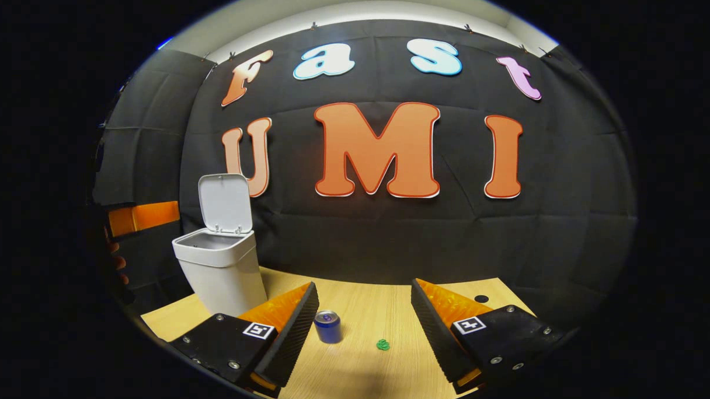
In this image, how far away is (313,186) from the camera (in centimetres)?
60.7

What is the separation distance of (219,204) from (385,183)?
0.553m

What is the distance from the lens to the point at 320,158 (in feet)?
1.908

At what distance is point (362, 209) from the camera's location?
58.8cm

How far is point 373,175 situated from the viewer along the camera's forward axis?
21.63 inches

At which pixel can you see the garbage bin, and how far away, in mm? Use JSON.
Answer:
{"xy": [219, 272], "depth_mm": 340}

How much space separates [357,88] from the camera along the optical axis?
1.676 ft

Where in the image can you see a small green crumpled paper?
(383, 344)

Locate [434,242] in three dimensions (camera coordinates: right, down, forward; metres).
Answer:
(0.263, 0.161, 0.566)

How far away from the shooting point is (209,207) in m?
0.521

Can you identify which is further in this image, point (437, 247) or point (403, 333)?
point (437, 247)

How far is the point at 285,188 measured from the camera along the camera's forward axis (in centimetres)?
63.3

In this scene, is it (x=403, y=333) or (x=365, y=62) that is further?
(x=365, y=62)

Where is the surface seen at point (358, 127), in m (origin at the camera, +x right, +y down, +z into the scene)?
(0.009, -0.245, 0.526)

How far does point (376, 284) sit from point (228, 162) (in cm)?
82.6

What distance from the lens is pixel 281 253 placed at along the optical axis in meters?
0.703

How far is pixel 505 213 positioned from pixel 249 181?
94.1cm

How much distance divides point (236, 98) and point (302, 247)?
799 millimetres
